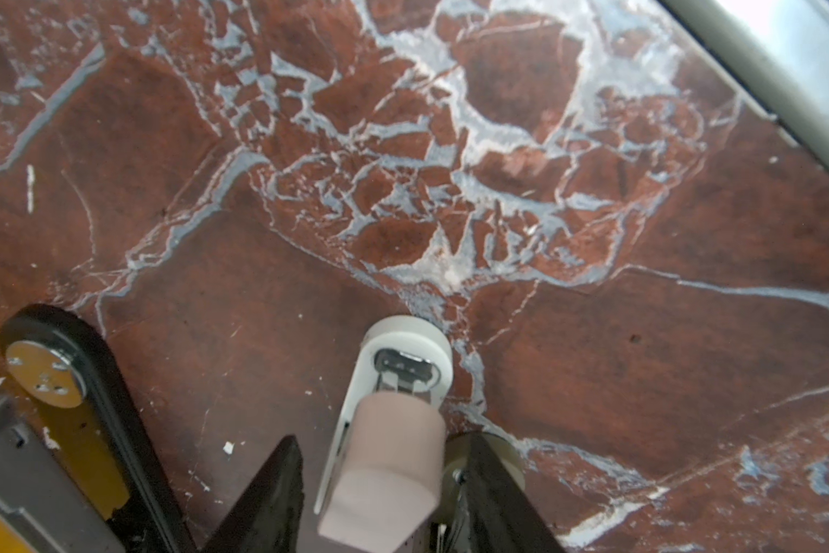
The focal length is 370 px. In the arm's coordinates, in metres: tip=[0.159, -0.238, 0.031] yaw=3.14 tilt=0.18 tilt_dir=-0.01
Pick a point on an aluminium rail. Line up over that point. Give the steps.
Aluminium rail: pixel (794, 51)
Spot straight below the gripper: (381, 458)
Error right in the image ~ 0.075 m
Error up in the image ~ 0.087 m
Image right, in the arm's axes = (cos(yaw), sin(yaw)) = (cos(3.14), sin(3.14)) = (-1.000, 0.002)
Image up, in the arm's axes = (-sin(yaw), cos(yaw)) = (-0.002, -1.000)
Move = error right * image right + error up * image up = 0.075 * (-1.000, 0.002) + 0.087 * (-0.002, -1.000) = (-0.075, -0.087) m
New position = tip + move = (0.159, -0.238) + (-0.075, -0.087) = (0.084, -0.325) m
Distance to move = sqrt((-0.075)**2 + (-0.087)**2) = 0.115 m
Lined up to begin with (within 0.02 m)? 0.115 >= 0.02, so no
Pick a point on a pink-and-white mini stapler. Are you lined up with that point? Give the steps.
Pink-and-white mini stapler: pixel (388, 447)
Spot straight below the gripper: (381, 458)
Error right in the image ~ 0.004 m
Error up in the image ~ 0.021 m
Image right, in the arm's axes = (cos(yaw), sin(yaw)) = (cos(3.14), sin(3.14)) = (-1.000, 0.002)
Image up, in the arm's axes = (-sin(yaw), cos(yaw)) = (-0.002, -1.000)
Move = error right * image right + error up * image up = 0.004 * (-1.000, 0.002) + 0.021 * (-0.002, -1.000) = (-0.004, -0.021) m
New position = tip + move = (0.159, -0.238) + (-0.004, -0.021) = (0.155, -0.259) m
Distance to move = sqrt((-0.004)**2 + (-0.021)**2) = 0.021 m
Lined up (within 0.02 m)? 0.021 >= 0.02, so no
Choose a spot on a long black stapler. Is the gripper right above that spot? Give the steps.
Long black stapler: pixel (101, 402)
Spot straight below the gripper: (381, 458)
Error right in the image ~ -0.105 m
Error up in the image ~ -0.019 m (measured parallel to the ground, though from here the point appears above the landing spot)
Image right, in the arm's axes = (cos(yaw), sin(yaw)) = (cos(3.14), sin(3.14)) = (-1.000, 0.002)
Image up, in the arm's axes = (-sin(yaw), cos(yaw)) = (-0.002, -1.000)
Move = error right * image right + error up * image up = -0.105 * (-1.000, 0.002) + (-0.019) * (-0.002, -1.000) = (0.105, 0.019) m
New position = tip + move = (0.159, -0.238) + (0.105, 0.019) = (0.264, -0.219) m
Distance to move = sqrt(0.105**2 + 0.019**2) = 0.107 m
Lined up (within 0.02 m)? 0.107 >= 0.02, so no
